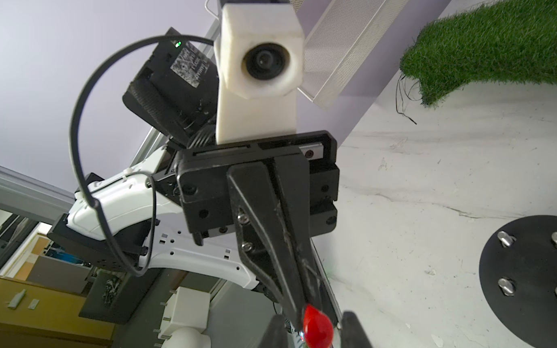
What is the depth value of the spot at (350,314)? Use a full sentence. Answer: The depth of the spot at (350,314) is 9.1 cm.
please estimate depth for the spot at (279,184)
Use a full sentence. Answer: Along the camera's viewing axis, the spot at (279,184) is 15.1 cm out.
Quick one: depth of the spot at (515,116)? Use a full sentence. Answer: Seen from the camera, the spot at (515,116) lies at a depth of 37.9 cm.
